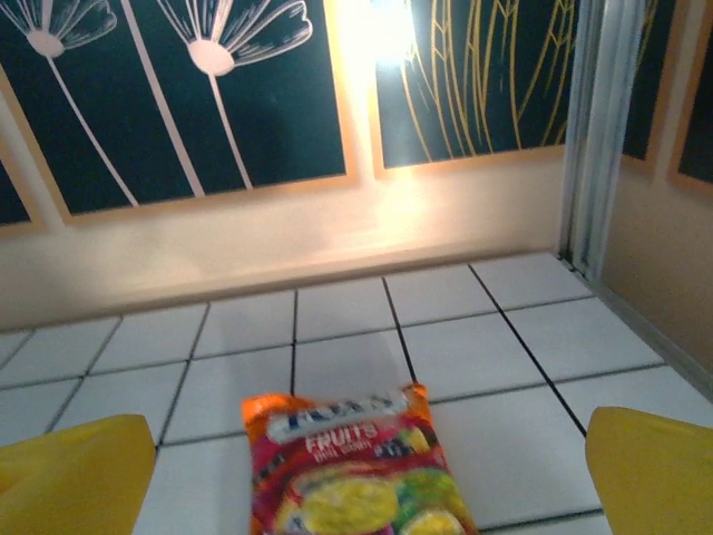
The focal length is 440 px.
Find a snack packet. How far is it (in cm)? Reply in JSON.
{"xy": [358, 467], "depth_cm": 25.5}
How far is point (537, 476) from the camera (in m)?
0.272
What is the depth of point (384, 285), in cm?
49.3
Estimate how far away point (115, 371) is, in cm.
41.4
